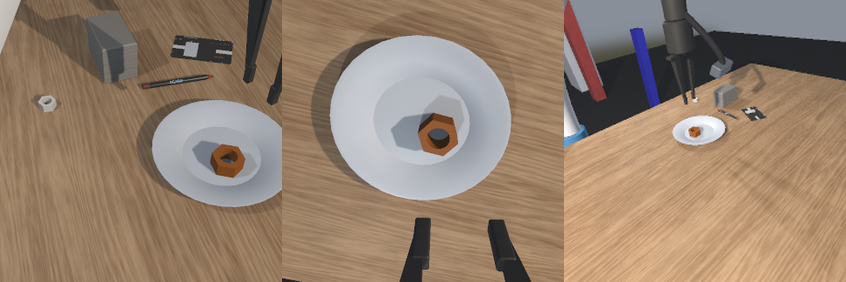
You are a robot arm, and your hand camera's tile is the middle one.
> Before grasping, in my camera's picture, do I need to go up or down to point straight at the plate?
Up.
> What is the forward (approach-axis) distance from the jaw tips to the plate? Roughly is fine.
5 inches.
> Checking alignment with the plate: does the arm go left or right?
Left.
